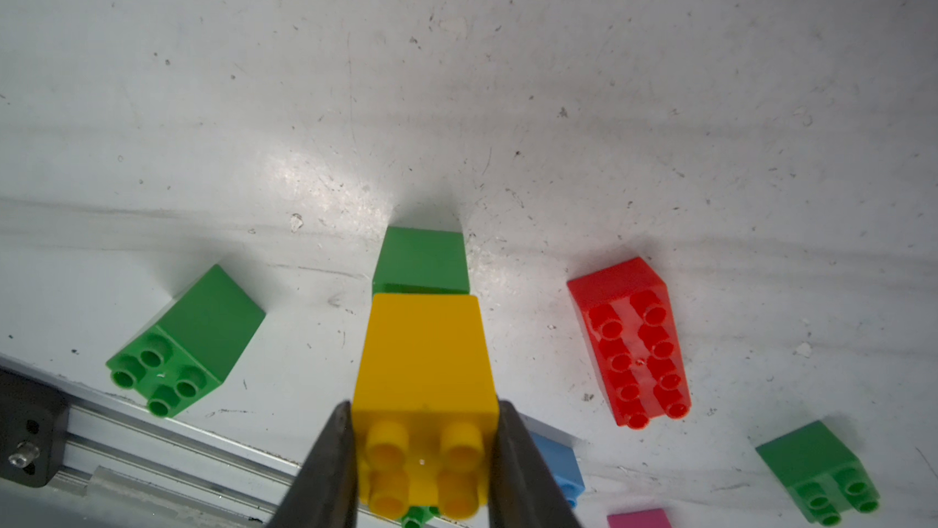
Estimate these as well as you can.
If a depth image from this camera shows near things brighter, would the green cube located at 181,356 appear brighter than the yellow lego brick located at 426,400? no
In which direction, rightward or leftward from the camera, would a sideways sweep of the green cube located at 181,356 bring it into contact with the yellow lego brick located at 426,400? rightward
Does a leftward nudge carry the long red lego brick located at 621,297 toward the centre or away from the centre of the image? toward the centre
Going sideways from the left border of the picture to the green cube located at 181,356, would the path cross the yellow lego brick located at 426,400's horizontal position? no
